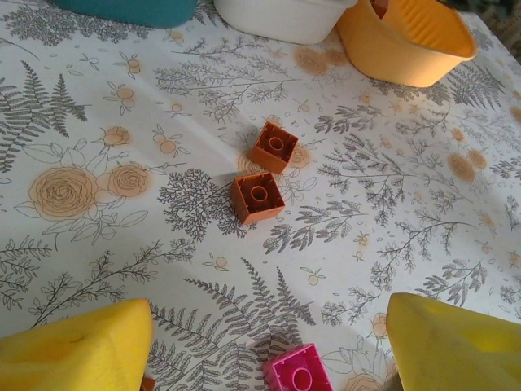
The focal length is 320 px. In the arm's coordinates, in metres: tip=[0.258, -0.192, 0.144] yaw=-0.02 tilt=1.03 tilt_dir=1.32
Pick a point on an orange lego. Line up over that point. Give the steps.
Orange lego: at (256, 195)
Spot straight below the gripper: (198, 350)
Error right in the picture ≈ 0.032 m
Error up in the picture ≈ 0.108 m
Picture right, in the arm's axes = (cos(yaw), sin(yaw)) = (cos(-0.02), sin(-0.02)) = (1.000, -0.020)
Picture up, in the arm's axes = (-sin(yaw), cos(yaw)) = (0.020, 1.000)
Move = error right × picture right + error up × picture up = 0.032 × (1.000, -0.020) + 0.108 × (0.020, 1.000) = (0.034, 0.107) m
Goal = tip + move = (0.258, -0.192) + (0.034, 0.107) = (0.292, -0.085) m
Distance to move = √(0.034² + 0.107²) = 0.112 m
Lined up before the move (within 0.02 m)? 0.112 ≥ 0.02, so no
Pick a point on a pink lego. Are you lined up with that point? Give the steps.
Pink lego: at (295, 371)
Spot straight below the gripper: (198, 350)
Error right in the picture ≈ 0.056 m
Error up in the picture ≈ -0.012 m
Picture right, in the arm's axes = (cos(yaw), sin(yaw)) = (cos(-0.02), sin(-0.02)) = (1.000, -0.020)
Picture up, in the arm's axes = (-sin(yaw), cos(yaw)) = (0.020, 1.000)
Move = error right × picture right + error up × picture up = 0.056 × (1.000, -0.020) + (-0.012) × (0.020, 1.000) = (0.056, -0.013) m
Goal = tip + move = (0.258, -0.192) + (0.056, -0.013) = (0.314, -0.205) m
Distance to move = √(0.056² + (-0.013)²) = 0.057 m
Lined up (within 0.02 m)? 0.057 ≥ 0.02, so no
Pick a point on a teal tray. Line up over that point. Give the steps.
Teal tray: at (161, 14)
Spot straight below the gripper: (198, 350)
Error right in the picture ≈ -0.066 m
Error up in the picture ≈ 0.278 m
Picture right, in the arm's axes = (cos(yaw), sin(yaw)) = (cos(-0.02), sin(-0.02)) = (1.000, -0.020)
Picture up, in the arm's axes = (-sin(yaw), cos(yaw)) = (0.020, 1.000)
Move = error right × picture right + error up × picture up = -0.066 × (1.000, -0.020) + 0.278 × (0.020, 1.000) = (-0.060, 0.279) m
Goal = tip + move = (0.258, -0.192) + (-0.060, 0.279) = (0.198, 0.087) m
Distance to move = √((-0.060)² + 0.279²) = 0.285 m
Lined up before the move (within 0.02 m)? 0.285 ≥ 0.02, so no
